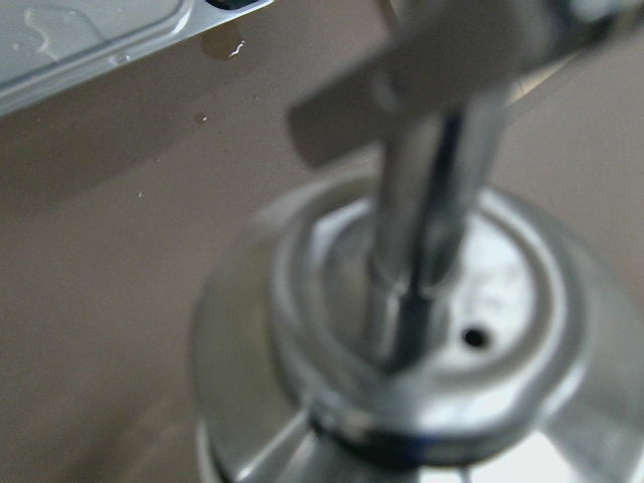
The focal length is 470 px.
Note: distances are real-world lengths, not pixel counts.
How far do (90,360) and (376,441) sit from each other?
0.599 feet

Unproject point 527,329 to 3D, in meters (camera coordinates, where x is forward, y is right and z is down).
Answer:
(0.119, 0.052, 0.023)

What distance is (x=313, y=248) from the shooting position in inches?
4.86

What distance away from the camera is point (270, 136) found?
0.262 m

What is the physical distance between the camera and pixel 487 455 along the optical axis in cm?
10.9

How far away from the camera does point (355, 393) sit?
0.352 ft

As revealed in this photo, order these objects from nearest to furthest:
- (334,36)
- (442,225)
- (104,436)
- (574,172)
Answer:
(442,225) < (104,436) < (334,36) < (574,172)

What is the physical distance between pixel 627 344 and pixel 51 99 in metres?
0.251

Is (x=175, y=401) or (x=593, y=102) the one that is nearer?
(x=175, y=401)

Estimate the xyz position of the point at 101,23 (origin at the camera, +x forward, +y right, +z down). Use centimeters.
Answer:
(18.5, -8.9, -8.6)

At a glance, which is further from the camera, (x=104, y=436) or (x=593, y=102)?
(x=593, y=102)

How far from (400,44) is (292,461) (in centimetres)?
9.1

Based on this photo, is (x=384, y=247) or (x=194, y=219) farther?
(x=194, y=219)

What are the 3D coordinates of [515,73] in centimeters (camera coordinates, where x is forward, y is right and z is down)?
(6.7, 2.8, -2.4)

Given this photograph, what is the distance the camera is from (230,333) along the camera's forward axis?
12.4 centimetres

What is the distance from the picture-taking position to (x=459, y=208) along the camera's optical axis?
0.100 m

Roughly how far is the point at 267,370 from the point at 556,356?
0.073 metres

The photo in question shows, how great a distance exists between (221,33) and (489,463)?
0.748ft

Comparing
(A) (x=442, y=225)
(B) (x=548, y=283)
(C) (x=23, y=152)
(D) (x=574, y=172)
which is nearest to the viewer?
(A) (x=442, y=225)

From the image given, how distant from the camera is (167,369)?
252mm

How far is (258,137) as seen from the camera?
25.9 centimetres

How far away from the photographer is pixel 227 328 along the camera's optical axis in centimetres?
12.5

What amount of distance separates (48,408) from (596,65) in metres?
0.451
